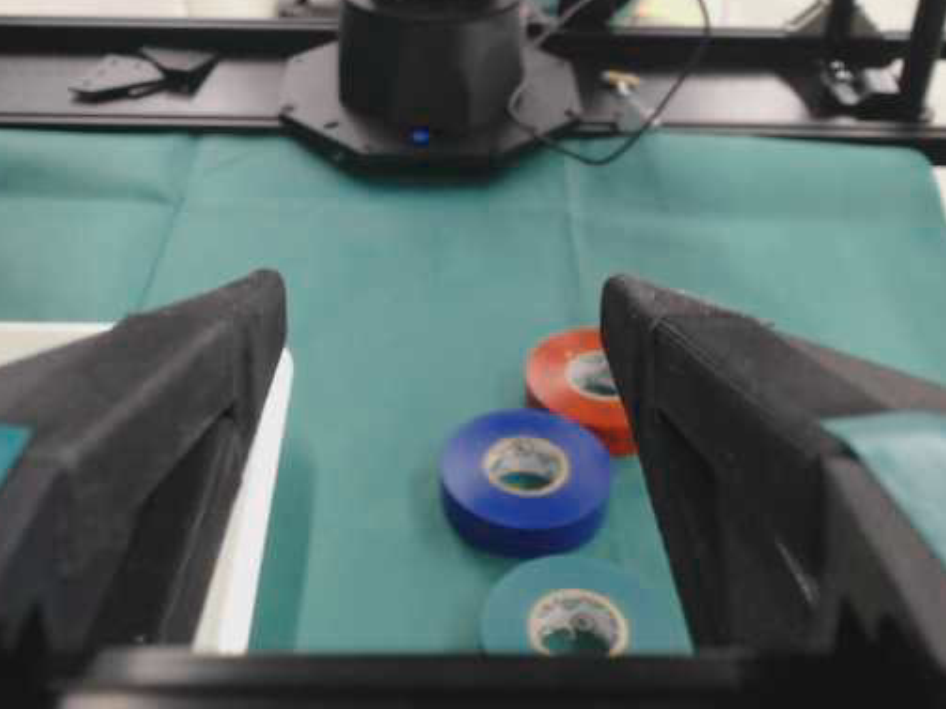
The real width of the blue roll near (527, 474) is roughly 0.072 m.
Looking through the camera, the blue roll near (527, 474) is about 0.533 m away.
